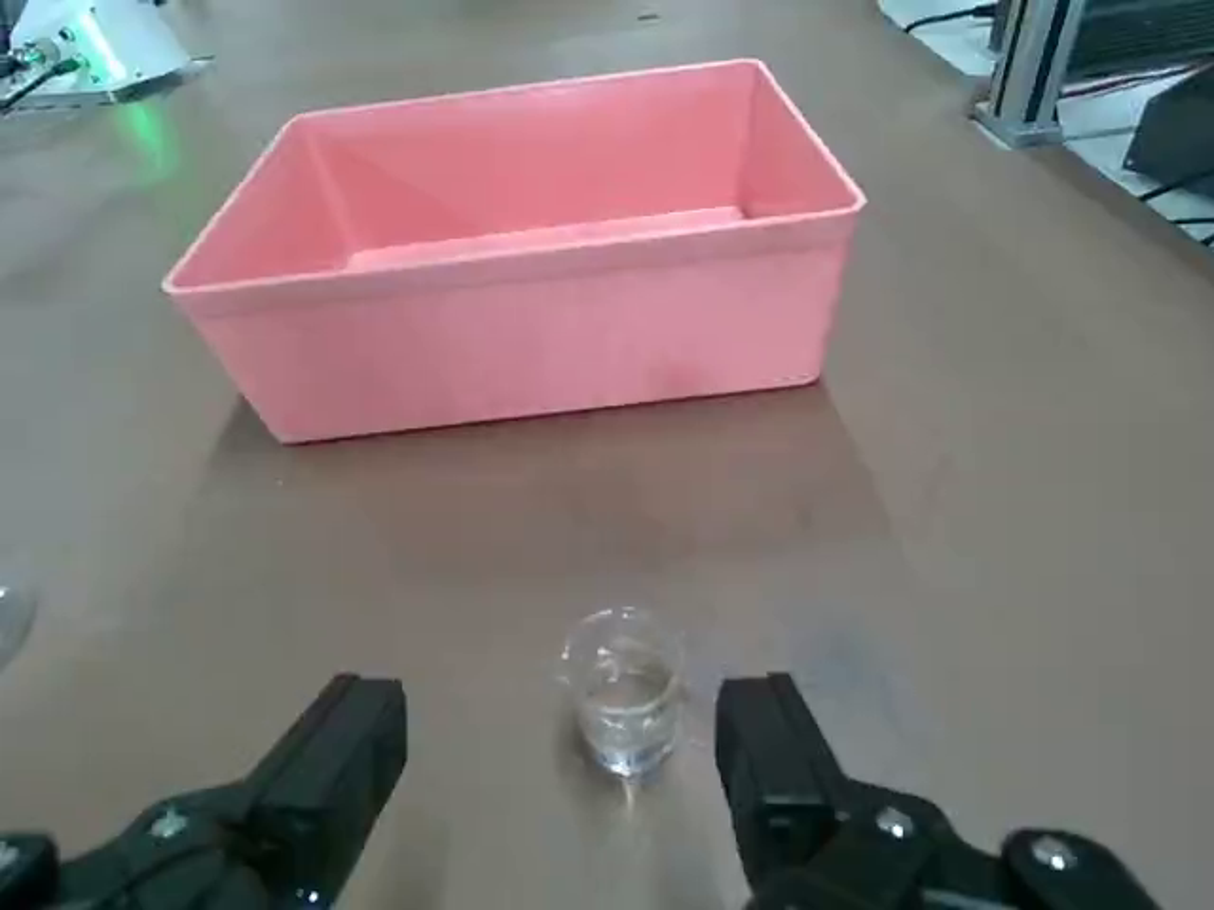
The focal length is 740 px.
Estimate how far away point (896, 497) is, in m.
0.333
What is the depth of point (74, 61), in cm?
92.7
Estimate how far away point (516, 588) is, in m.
0.315
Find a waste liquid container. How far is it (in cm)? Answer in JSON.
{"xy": [511, 264], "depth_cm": 32.3}
